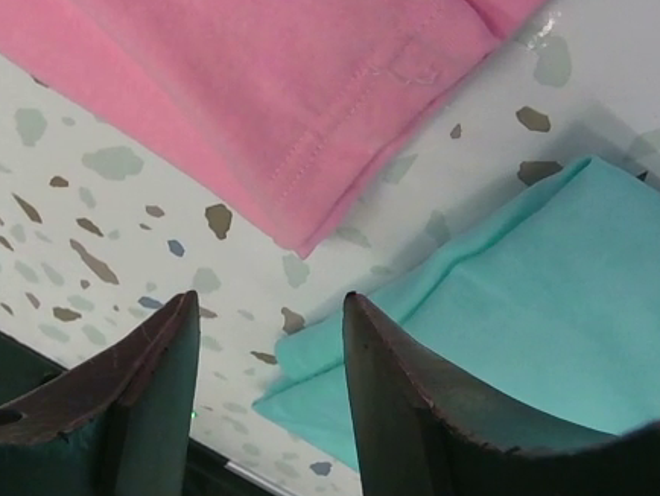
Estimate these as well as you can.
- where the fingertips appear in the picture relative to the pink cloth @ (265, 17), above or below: below
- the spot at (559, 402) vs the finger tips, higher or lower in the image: lower
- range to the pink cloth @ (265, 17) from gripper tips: 8.2 cm
